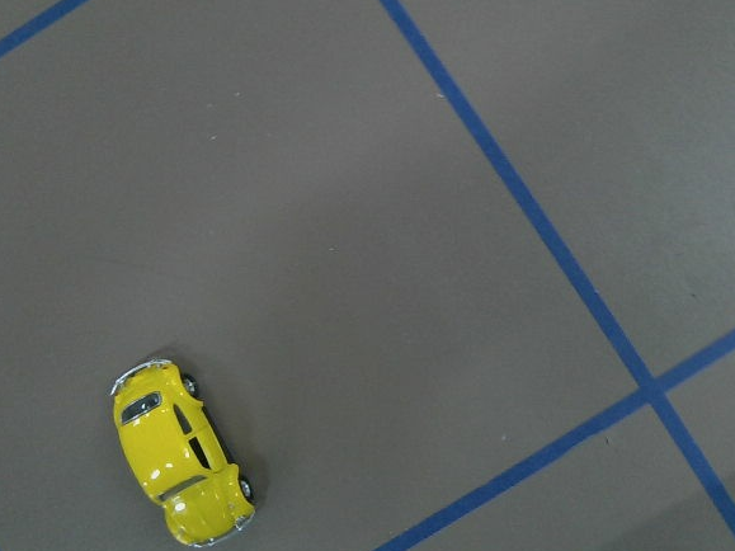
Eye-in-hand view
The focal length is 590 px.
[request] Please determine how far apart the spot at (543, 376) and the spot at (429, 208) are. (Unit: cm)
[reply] Approx. 12.4 cm.
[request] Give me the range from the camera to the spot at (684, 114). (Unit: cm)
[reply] Approx. 35.6 cm.
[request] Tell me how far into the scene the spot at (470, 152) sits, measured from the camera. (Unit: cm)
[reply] Approx. 36.3 cm.
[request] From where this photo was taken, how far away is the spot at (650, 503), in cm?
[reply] Approx. 34.4 cm.
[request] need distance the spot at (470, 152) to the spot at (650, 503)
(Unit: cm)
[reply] Approx. 23.7 cm.
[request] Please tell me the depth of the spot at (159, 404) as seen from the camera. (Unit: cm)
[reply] Approx. 34.2 cm.
